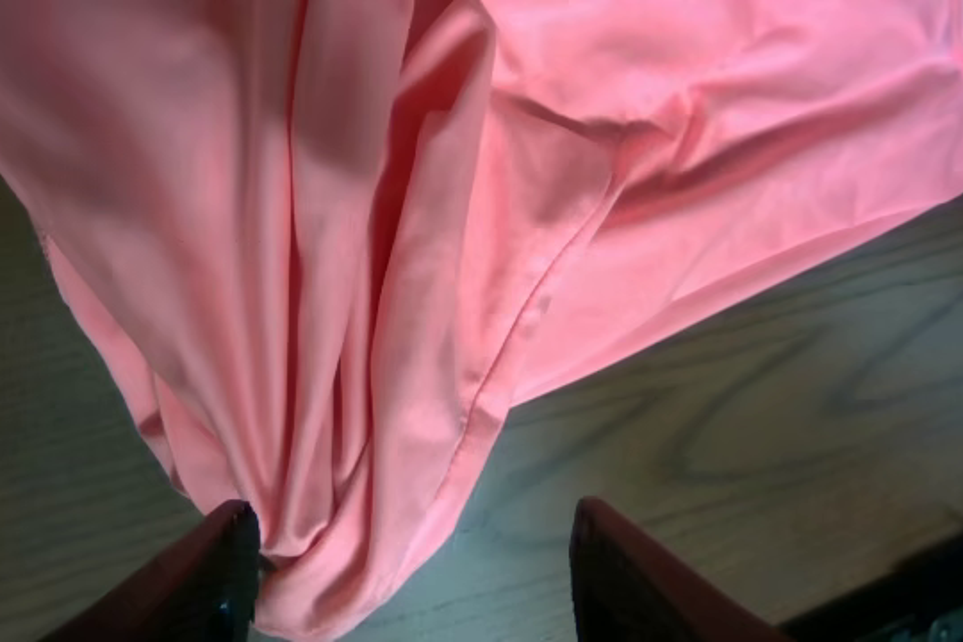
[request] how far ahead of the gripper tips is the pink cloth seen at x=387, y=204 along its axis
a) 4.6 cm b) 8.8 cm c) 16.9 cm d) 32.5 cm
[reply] b
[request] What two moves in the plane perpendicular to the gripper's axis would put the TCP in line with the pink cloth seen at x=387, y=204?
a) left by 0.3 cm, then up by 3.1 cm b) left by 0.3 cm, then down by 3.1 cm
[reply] a
